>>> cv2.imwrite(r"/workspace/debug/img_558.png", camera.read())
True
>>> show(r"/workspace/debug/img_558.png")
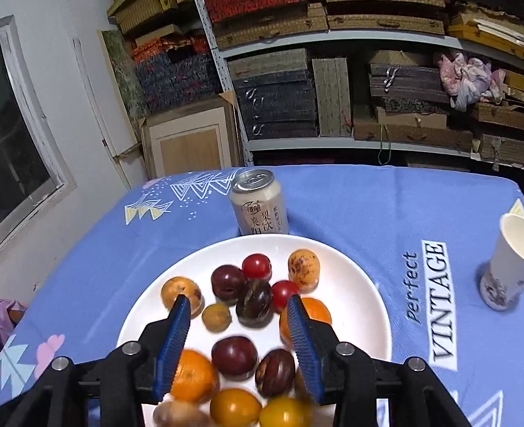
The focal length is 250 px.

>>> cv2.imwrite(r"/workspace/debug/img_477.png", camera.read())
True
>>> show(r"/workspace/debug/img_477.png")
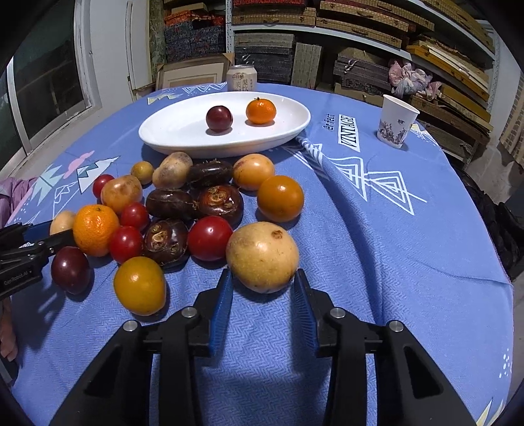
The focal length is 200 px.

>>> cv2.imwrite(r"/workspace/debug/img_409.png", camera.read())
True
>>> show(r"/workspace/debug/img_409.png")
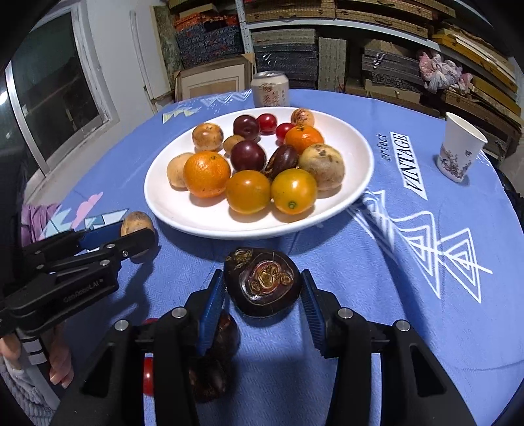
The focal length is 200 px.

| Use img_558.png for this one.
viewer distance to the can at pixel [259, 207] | 28.9cm |
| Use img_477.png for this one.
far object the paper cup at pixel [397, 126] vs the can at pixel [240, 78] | The can |
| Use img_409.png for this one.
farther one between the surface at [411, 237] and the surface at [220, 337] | The surface at [411, 237] |
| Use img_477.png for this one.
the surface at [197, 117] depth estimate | 30.8cm |
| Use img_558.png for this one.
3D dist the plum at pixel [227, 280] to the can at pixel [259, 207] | 9.2cm |
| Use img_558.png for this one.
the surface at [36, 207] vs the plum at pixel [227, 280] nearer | The plum at pixel [227, 280] |
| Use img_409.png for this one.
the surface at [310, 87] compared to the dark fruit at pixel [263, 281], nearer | The dark fruit at pixel [263, 281] |
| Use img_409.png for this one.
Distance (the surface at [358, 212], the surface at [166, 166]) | 23.0cm |
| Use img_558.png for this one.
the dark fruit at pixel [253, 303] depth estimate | 21.4cm |
